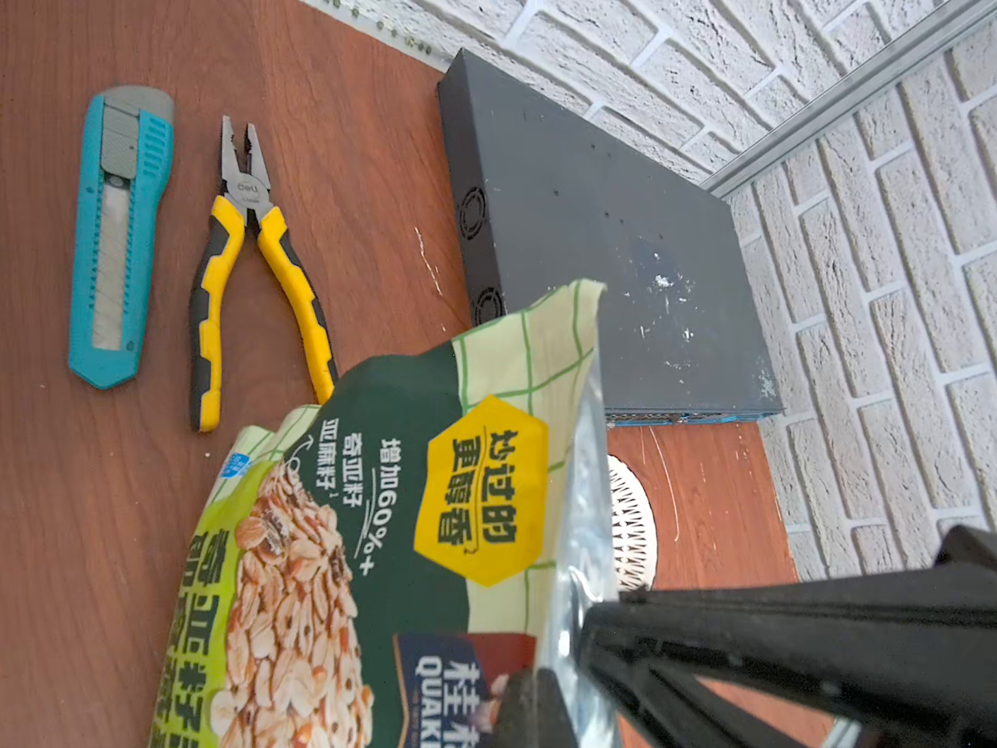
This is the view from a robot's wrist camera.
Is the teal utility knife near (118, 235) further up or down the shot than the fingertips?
Up

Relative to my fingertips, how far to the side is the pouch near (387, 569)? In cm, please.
Left 4.4 centimeters

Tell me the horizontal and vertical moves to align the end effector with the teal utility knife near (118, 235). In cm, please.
Left 20.9 centimeters, then up 6.3 centimeters

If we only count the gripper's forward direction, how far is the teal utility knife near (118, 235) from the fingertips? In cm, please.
18.4 centimeters

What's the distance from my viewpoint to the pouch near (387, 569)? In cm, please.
13.7 centimeters

